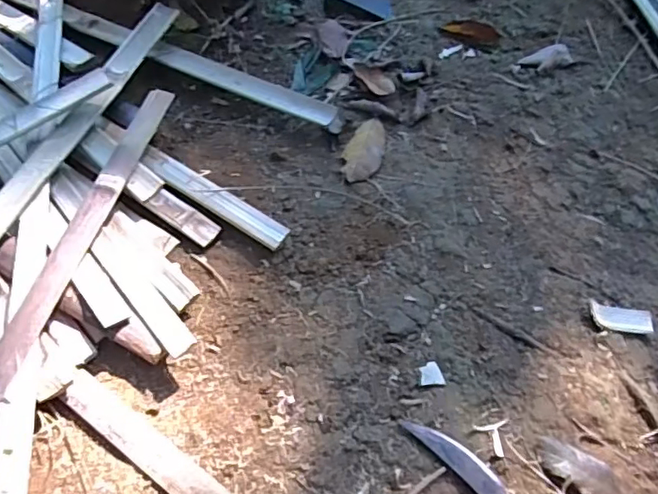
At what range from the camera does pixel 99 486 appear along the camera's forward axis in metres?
0.539

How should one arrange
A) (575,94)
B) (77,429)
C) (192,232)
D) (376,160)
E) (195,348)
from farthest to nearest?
1. (575,94)
2. (376,160)
3. (192,232)
4. (195,348)
5. (77,429)

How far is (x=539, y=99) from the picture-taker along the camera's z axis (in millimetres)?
910

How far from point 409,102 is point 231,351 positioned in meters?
0.472

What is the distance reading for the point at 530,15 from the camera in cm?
104.3

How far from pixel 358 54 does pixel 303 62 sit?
98 mm

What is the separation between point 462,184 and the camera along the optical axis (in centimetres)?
79.0

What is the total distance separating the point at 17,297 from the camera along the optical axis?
600 mm

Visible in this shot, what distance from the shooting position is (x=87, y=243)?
2.069 ft

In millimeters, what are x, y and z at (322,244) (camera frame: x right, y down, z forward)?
(-9, -3, 709)

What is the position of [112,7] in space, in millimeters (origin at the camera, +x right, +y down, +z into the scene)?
(-358, -395, 916)

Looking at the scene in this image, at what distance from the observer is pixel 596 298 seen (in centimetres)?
70.0

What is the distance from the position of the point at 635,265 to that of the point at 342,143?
0.419m

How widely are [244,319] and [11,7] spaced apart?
63.7 cm

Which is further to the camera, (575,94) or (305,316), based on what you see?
(575,94)

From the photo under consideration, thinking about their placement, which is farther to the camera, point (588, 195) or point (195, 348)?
point (588, 195)

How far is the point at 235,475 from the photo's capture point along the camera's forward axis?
1.829 feet

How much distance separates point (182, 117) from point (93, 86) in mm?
130

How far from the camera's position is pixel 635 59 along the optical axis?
1.026 m

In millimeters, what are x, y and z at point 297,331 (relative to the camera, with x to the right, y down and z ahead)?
(-36, 95, 642)

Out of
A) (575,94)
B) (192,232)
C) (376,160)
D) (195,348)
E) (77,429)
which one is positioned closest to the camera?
(77,429)

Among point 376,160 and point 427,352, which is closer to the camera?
point 427,352

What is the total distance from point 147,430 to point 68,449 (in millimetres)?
75
